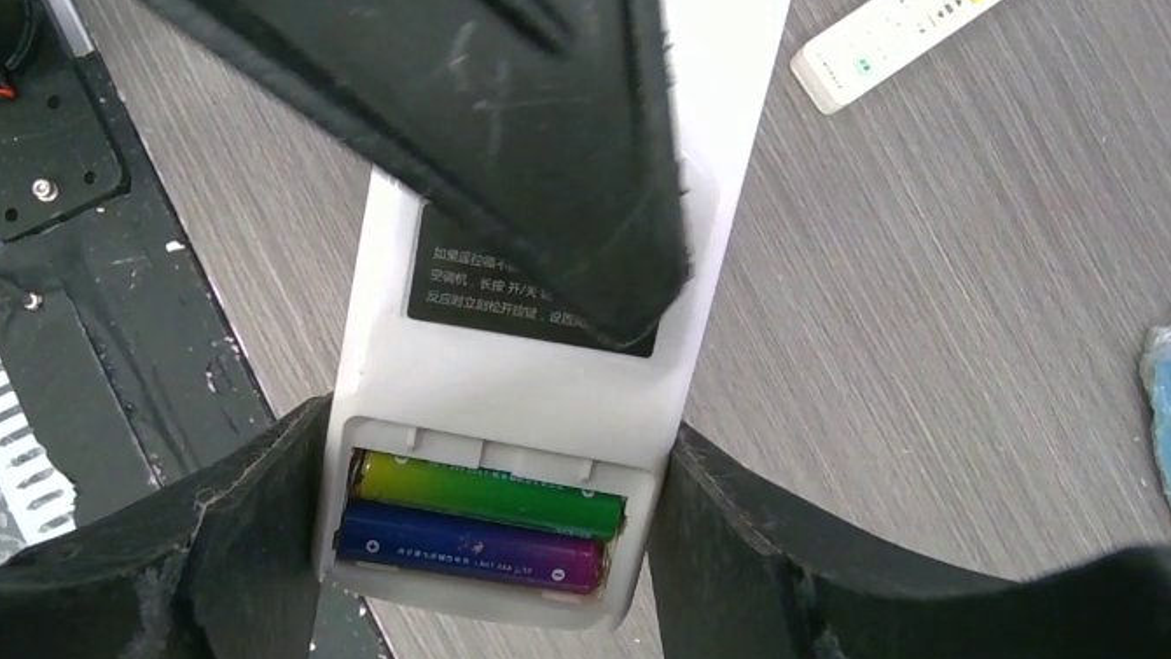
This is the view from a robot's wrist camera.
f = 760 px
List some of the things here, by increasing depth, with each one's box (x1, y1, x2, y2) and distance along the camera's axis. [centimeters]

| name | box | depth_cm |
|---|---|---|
| green battery | [351, 451, 624, 542] | 11.5 |
| blue purple battery | [337, 500, 605, 594] | 11.7 |

